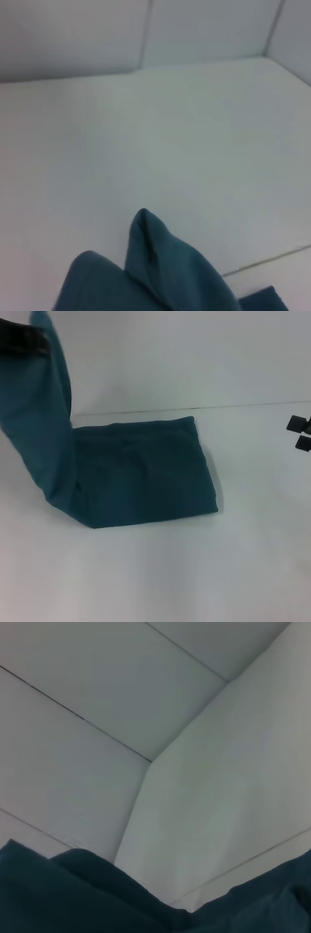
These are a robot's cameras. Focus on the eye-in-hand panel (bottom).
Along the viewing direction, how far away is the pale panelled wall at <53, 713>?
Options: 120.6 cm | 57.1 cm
120.6 cm
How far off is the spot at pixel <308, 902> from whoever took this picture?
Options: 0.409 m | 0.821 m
0.409 m
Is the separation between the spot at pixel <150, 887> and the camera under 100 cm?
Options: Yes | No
Yes
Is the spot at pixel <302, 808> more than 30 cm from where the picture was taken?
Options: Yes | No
Yes
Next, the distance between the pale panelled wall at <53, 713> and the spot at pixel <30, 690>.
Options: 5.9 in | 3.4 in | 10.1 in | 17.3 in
3.4 in
